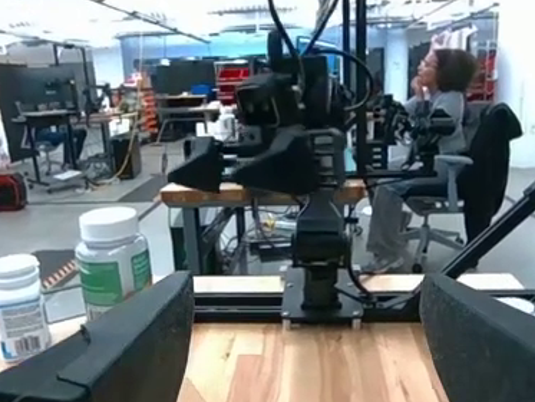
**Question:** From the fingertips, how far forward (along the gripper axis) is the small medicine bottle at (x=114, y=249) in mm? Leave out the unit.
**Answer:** 250

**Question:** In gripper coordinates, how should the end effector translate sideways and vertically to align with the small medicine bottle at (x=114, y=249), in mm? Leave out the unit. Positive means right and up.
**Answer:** [-142, -100]

